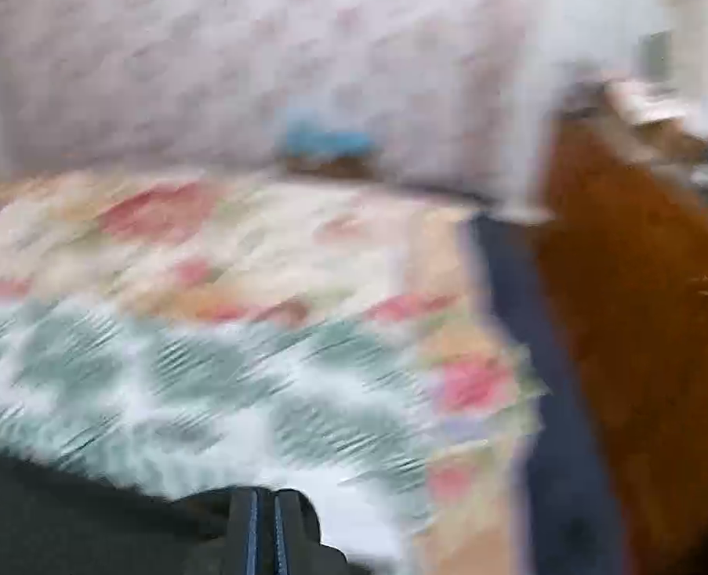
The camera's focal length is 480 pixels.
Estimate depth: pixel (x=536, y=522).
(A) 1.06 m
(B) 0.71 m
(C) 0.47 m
(C) 0.47 m
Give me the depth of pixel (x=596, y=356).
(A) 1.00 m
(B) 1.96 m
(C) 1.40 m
(C) 1.40 m
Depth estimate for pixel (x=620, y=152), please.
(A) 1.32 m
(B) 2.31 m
(A) 1.32 m
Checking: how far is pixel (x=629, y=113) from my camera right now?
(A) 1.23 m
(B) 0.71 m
(A) 1.23 m
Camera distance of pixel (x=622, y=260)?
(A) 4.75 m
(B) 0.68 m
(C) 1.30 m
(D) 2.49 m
(C) 1.30 m
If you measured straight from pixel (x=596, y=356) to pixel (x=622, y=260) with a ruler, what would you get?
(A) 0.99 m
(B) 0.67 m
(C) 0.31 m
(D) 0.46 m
(C) 0.31 m
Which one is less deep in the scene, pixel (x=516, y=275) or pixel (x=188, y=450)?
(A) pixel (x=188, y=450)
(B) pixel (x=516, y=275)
(A) pixel (x=188, y=450)
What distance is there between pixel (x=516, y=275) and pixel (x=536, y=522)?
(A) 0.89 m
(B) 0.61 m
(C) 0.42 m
(B) 0.61 m
